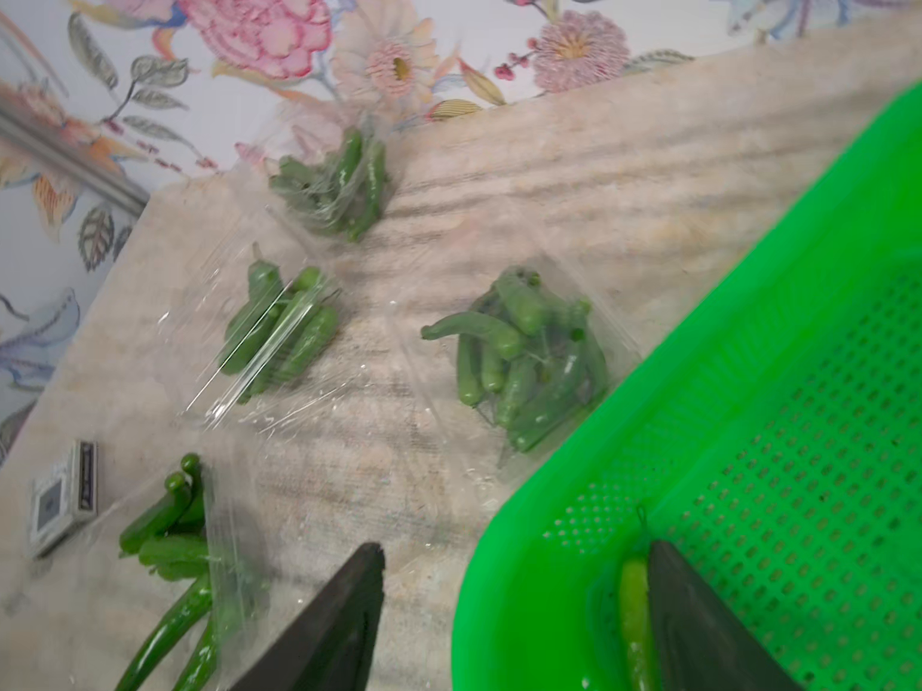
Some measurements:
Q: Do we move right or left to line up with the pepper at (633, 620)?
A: right
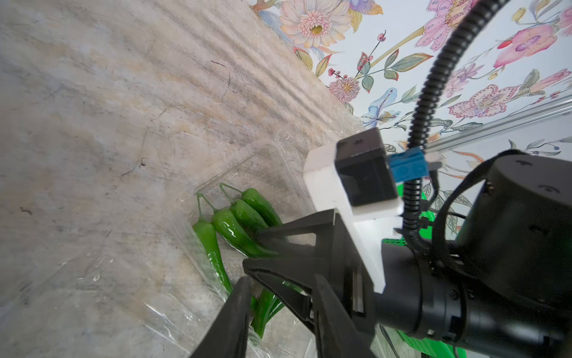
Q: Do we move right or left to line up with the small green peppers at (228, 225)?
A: left
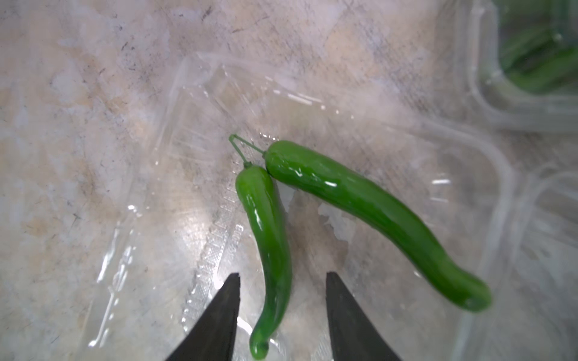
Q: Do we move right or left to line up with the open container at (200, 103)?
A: left
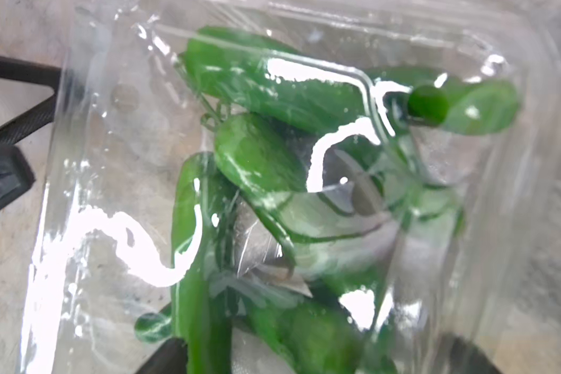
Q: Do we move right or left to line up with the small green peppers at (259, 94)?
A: left
